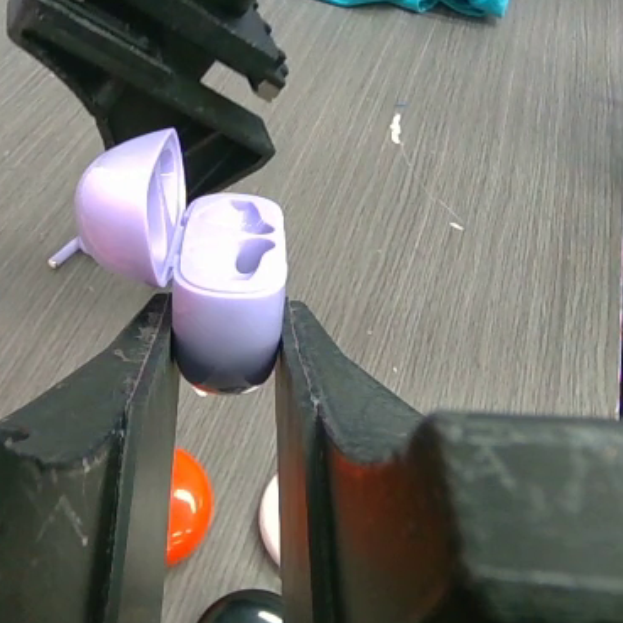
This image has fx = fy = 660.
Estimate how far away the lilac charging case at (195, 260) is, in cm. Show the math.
Real span ≈ 4.4 cm
Endpoints: (87, 169), (281, 334)
Span in pixels = √((281 - 87)² + (334 - 169)²) = 255 px
Depth = focal length · real span / span in pixels = 660 · 4.4 / 255 = 11.4 cm
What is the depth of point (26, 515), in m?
0.049
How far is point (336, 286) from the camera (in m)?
0.360
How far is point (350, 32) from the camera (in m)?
0.527
